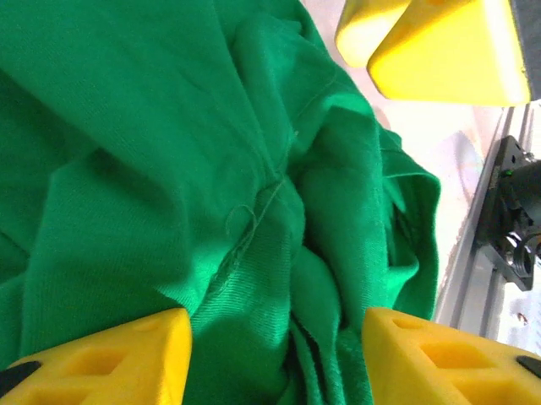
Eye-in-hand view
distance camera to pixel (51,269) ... 70mm
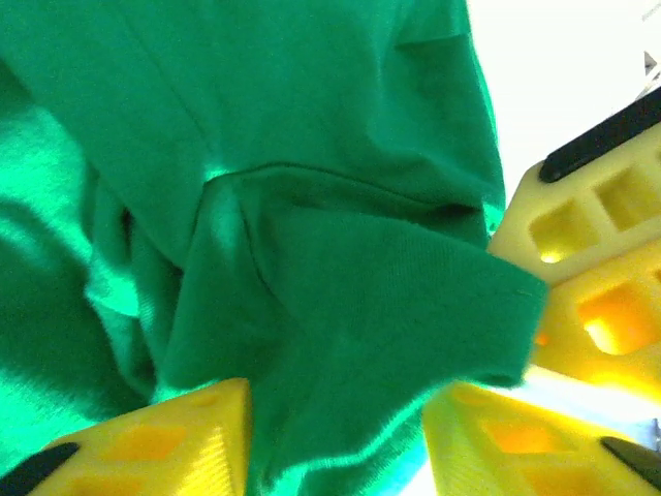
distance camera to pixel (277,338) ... 95mm
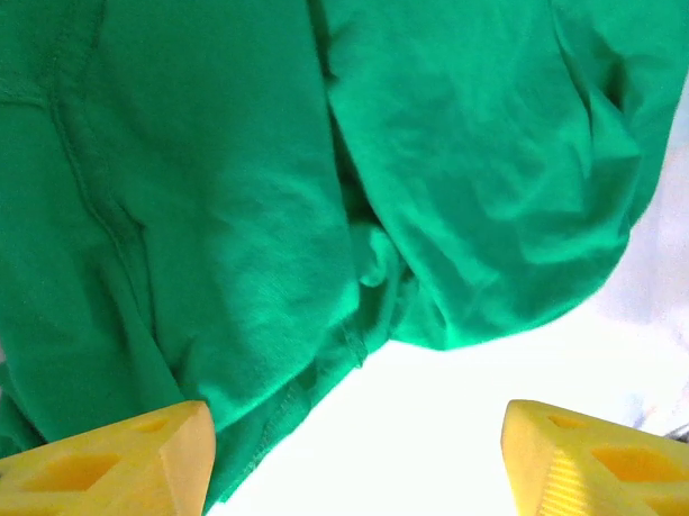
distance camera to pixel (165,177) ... 151mm
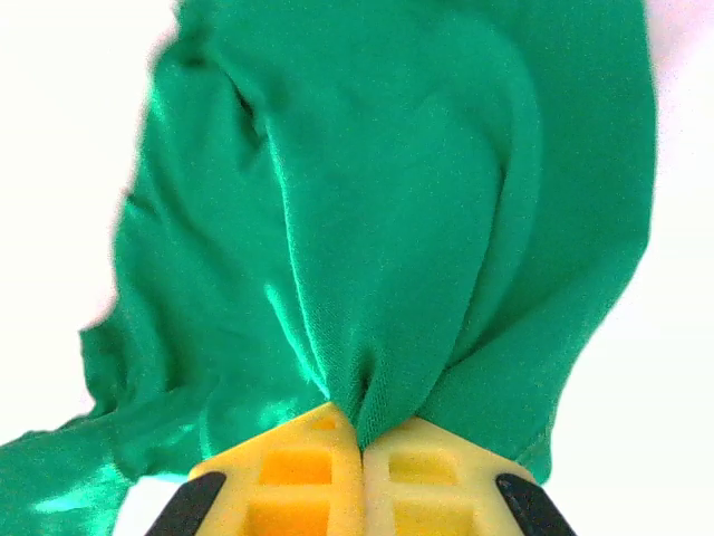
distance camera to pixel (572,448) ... 223mm
